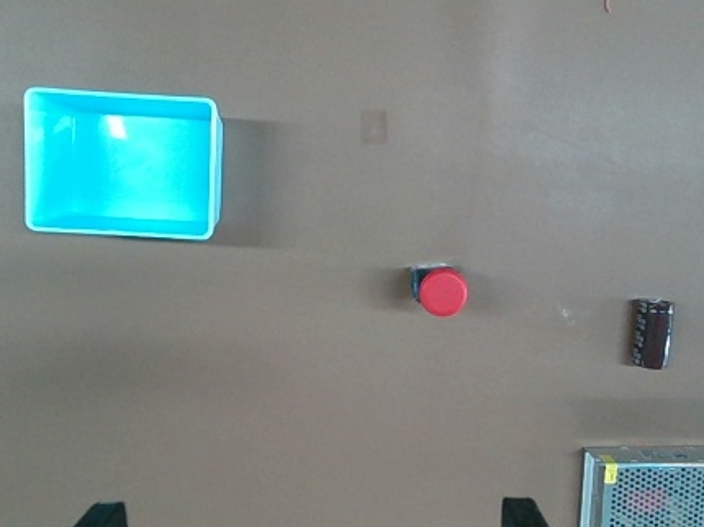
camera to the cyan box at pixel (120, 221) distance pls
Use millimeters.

~539 mm

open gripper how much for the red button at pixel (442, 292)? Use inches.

~1.5 in

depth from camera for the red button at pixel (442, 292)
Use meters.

~0.504 m

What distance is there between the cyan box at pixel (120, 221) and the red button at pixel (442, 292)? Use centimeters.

~27.8 cm

